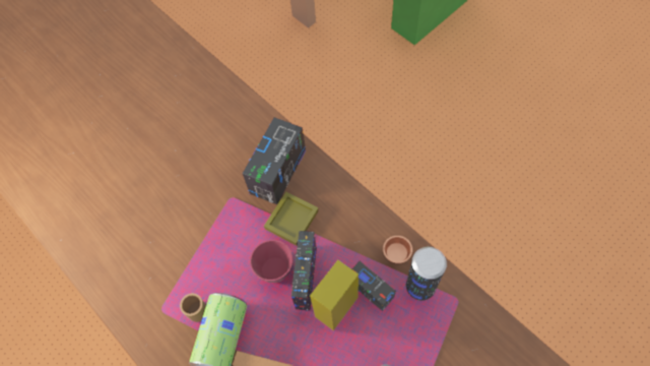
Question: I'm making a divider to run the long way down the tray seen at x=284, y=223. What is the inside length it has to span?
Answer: approximately 2.6 inches

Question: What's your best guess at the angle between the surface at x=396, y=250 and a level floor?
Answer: approximately 0°

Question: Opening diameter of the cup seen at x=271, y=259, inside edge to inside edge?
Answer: approximately 2.8 inches

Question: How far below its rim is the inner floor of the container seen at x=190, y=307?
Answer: approximately 1.7 inches

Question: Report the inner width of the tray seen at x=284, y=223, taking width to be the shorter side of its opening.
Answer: approximately 2.2 inches

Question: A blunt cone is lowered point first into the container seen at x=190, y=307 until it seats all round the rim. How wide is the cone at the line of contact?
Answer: approximately 1.3 inches

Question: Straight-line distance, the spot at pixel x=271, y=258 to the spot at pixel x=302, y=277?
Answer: approximately 4.7 inches

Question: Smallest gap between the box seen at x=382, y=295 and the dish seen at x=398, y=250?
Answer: approximately 1.6 inches

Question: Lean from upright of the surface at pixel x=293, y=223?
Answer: approximately 90°

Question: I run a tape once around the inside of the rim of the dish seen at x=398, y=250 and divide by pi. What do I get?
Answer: approximately 1.9 inches

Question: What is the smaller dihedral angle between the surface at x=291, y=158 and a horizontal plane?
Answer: approximately 89°

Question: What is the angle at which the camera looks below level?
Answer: approximately 63°

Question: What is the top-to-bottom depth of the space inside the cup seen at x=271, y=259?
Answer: approximately 2.0 inches

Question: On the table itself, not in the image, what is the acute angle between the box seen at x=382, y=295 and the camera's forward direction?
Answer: approximately 43°

